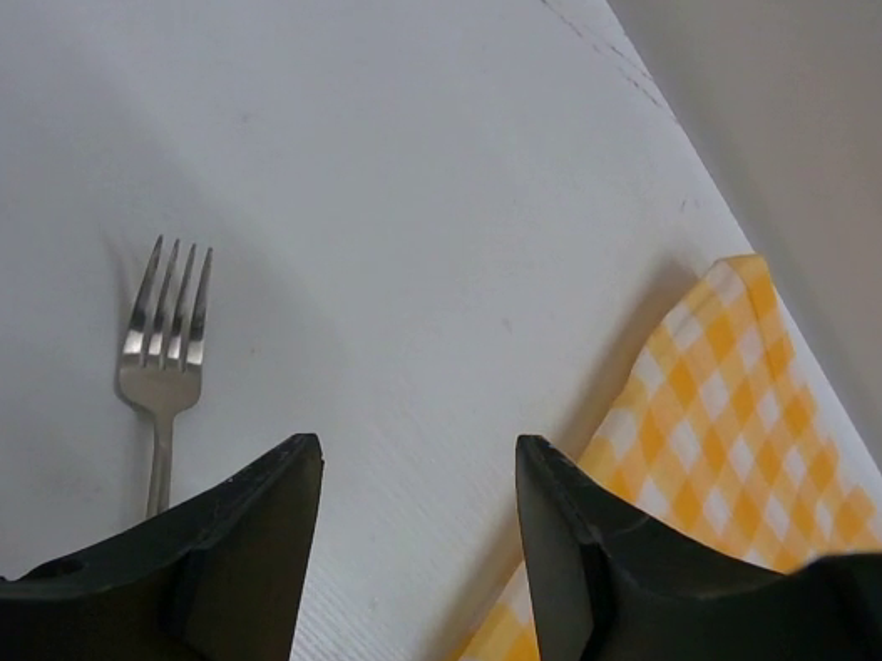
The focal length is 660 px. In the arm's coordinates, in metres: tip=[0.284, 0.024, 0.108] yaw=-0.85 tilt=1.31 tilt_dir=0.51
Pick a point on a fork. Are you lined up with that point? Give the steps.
Fork: pixel (161, 385)
Where the gripper would land, going straight down: (248, 505)
Offset right in the image ≈ -0.036 m
Offset up in the image ≈ 0.035 m
Image right, in the arm's axes = (cos(yaw), sin(yaw)) = (cos(-0.85), sin(-0.85)) = (0.660, -0.751)
Image up, in the arm's axes = (-sin(yaw), cos(yaw)) = (0.751, 0.660)
Move = offset right × image right + offset up × image up = -0.036 × (0.660, -0.751) + 0.035 × (0.751, 0.660) = (0.003, 0.050) m
New position = tip + move = (0.284, 0.024) + (0.003, 0.050) = (0.287, 0.074) m
Distance to move = √(0.003² + 0.050²) = 0.050 m
Lined up (within 0.02 m)? 0.050 ≥ 0.02, so no
